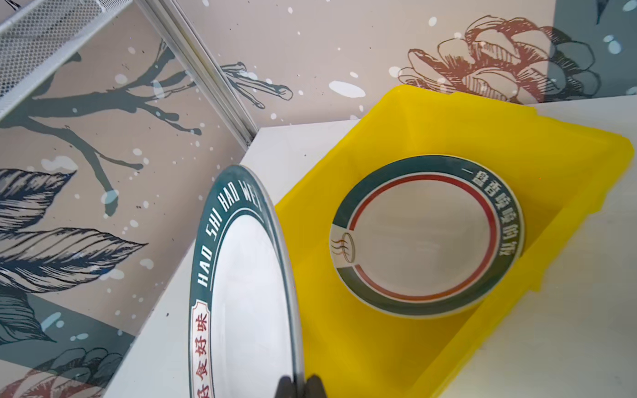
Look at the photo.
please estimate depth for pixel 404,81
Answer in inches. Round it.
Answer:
20 in from the camera.
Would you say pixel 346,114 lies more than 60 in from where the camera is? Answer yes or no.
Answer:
no
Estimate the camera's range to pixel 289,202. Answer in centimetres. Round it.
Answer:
Looks like 38 cm.
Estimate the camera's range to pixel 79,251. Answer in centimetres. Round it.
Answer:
Approximately 46 cm.
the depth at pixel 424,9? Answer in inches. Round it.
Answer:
Maybe 17 in.
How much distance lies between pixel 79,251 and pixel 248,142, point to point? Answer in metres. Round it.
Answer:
~0.40 m
